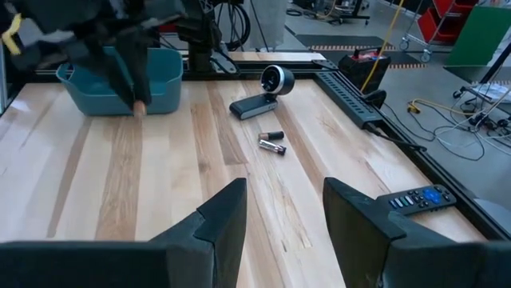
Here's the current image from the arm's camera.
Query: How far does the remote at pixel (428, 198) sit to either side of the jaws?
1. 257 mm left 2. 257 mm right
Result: 2
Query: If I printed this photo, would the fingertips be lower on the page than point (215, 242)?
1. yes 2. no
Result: 2
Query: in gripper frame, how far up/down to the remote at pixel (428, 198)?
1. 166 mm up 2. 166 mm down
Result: 2
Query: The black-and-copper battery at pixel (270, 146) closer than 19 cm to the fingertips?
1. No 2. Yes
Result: 1
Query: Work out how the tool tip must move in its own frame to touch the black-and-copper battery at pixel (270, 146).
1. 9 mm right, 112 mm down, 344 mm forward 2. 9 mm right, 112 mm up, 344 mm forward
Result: 1
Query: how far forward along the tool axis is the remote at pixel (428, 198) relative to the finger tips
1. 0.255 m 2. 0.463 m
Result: 1
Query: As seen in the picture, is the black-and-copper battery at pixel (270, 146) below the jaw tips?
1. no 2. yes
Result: 1
